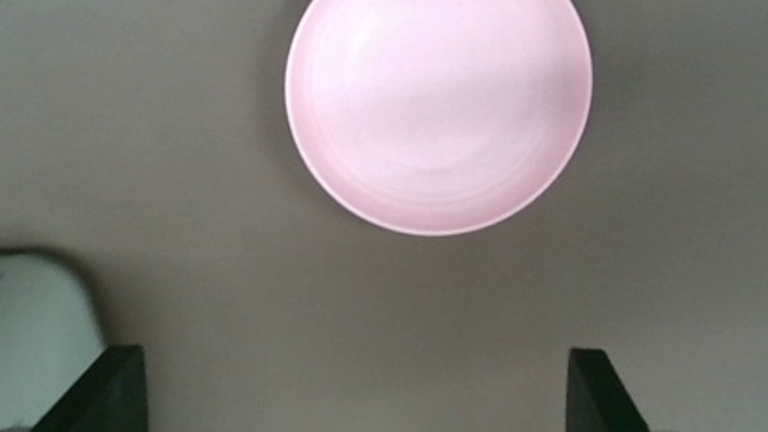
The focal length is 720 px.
The gripper tips — how far from the pale pink plate at (438, 82) in cm?
Around 33.5 centimeters to the pale pink plate at (438, 82).
